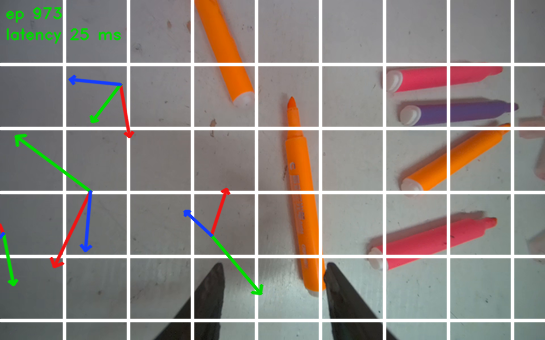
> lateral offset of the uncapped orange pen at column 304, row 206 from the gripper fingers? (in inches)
0.8in right
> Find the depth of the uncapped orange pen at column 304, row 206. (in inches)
approximately 4.9in
